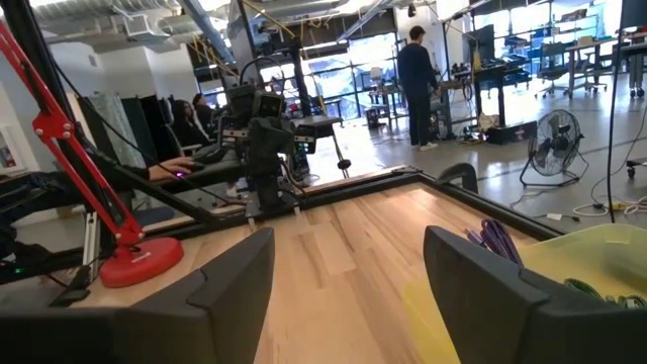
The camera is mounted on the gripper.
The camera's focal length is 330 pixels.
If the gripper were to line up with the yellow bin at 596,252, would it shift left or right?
Right, I think.
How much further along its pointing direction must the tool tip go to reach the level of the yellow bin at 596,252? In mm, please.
Still 202 mm.
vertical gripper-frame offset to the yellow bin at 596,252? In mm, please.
Move 132 mm down.
